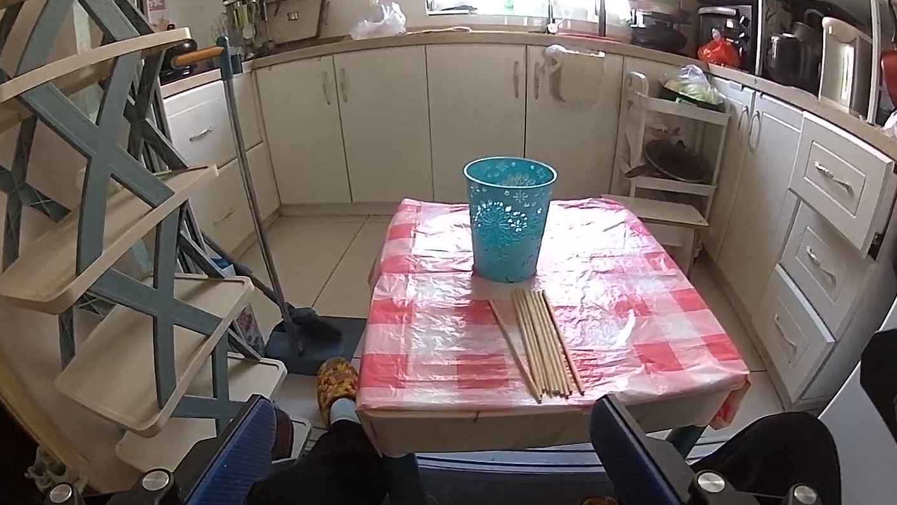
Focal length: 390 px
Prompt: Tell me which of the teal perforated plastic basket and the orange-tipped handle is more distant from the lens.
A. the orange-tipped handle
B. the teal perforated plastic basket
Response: A.

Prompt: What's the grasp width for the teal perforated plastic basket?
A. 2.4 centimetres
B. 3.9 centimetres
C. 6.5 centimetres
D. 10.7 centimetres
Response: D.

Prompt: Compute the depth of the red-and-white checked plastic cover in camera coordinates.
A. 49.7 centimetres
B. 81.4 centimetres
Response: A.

